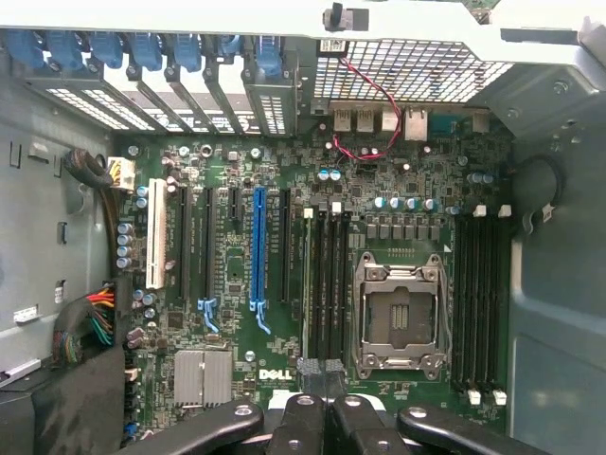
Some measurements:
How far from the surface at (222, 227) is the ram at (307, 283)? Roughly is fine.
approximately 82 millimetres
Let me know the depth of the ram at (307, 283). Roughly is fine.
approximately 300 millimetres
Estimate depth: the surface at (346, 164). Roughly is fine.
approximately 305 millimetres
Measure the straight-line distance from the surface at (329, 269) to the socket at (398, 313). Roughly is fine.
approximately 66 millimetres
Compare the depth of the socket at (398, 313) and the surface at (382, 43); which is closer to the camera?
the surface at (382, 43)
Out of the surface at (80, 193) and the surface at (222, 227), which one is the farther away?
the surface at (222, 227)
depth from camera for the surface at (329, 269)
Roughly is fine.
approximately 302 millimetres
